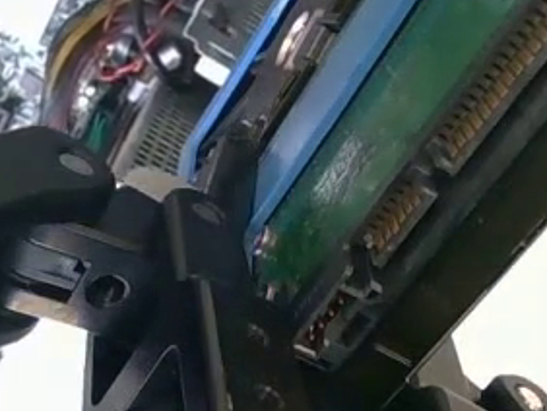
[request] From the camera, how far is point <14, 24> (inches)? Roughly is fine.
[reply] 17 in
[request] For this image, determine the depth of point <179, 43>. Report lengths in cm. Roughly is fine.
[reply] 36 cm
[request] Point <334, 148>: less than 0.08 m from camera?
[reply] Nope
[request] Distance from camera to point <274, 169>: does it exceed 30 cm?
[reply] Nope
